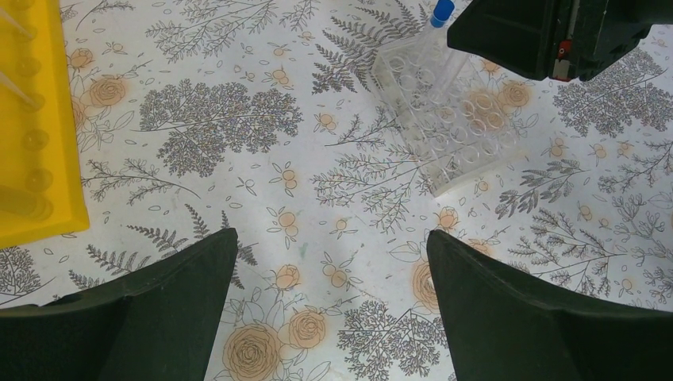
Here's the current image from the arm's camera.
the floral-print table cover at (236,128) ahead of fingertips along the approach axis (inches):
6
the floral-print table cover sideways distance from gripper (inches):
left: 3
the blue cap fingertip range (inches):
7
